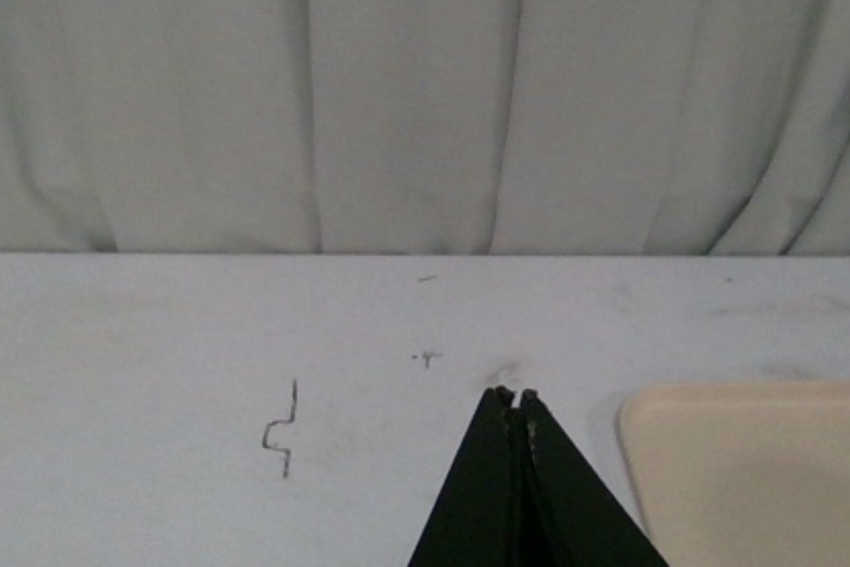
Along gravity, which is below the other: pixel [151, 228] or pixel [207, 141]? Pixel [151, 228].
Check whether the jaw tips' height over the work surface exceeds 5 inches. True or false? True.
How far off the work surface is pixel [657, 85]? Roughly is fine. 6 inches.
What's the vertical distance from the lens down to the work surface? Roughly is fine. 13 inches.
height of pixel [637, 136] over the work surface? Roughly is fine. 4 inches.
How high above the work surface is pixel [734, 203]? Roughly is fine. 2 inches.
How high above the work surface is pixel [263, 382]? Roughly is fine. 0 inches.
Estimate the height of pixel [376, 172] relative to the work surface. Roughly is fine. 3 inches.
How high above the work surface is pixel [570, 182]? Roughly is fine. 3 inches.
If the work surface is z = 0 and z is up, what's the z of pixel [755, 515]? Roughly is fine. 0 inches.
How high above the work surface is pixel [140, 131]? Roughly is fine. 4 inches.
